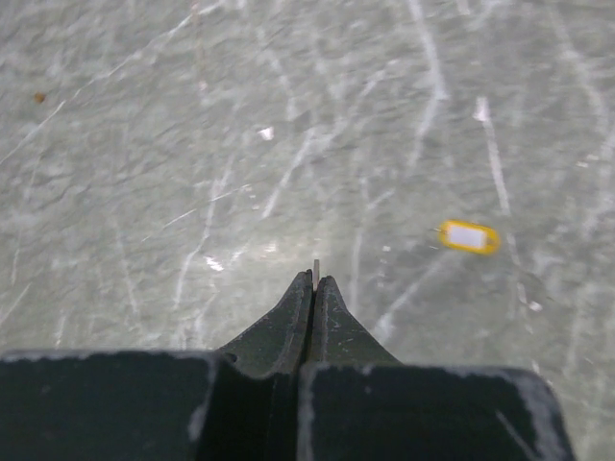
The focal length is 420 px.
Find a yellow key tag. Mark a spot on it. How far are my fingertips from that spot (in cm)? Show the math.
Where the fingertips would meet: at (319, 281), depth ~ 14.9 cm
Yellow key tag: at (471, 237), depth ~ 33.2 cm
Ahead = object depth - fingertip depth = 33.2 - 14.9 = 18.3 cm
Right of the fingertips ~ 11.4 cm
Down from the fingertips ~ -1.4 cm
Straight-line distance = sqrt(ahead**2 + right**2 + down**2) = sqrt(18.3**2 + 11.4**2 + (-1.4)**2) = 21.6 cm
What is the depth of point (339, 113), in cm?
34.1
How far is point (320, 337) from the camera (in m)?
0.089
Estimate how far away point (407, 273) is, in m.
0.334
